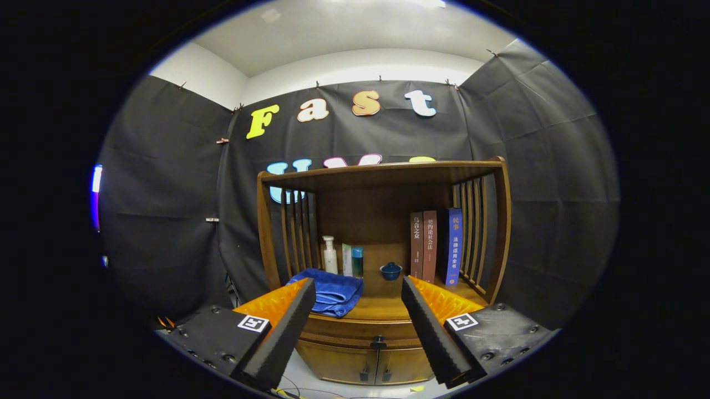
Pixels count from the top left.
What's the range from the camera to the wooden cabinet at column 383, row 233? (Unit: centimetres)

68.4 cm.

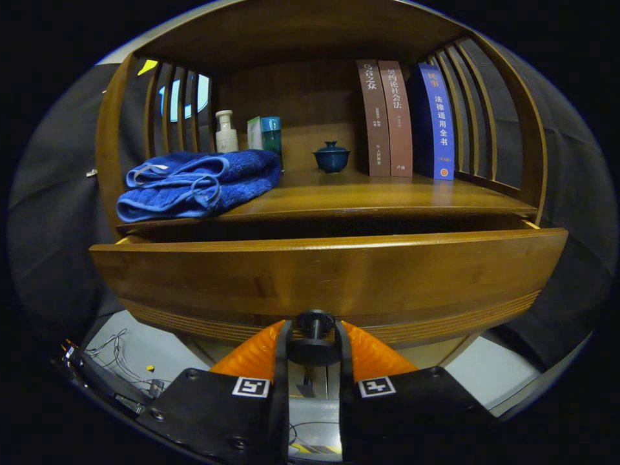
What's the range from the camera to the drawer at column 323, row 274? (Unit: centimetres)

12.6 cm.

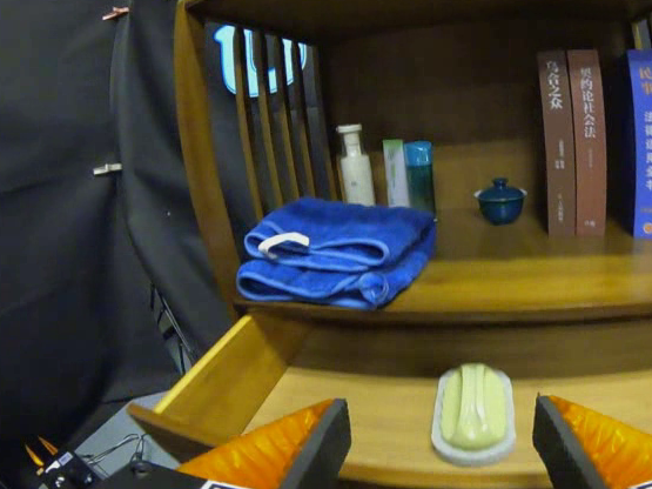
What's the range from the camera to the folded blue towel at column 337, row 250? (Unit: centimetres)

37.9 cm.

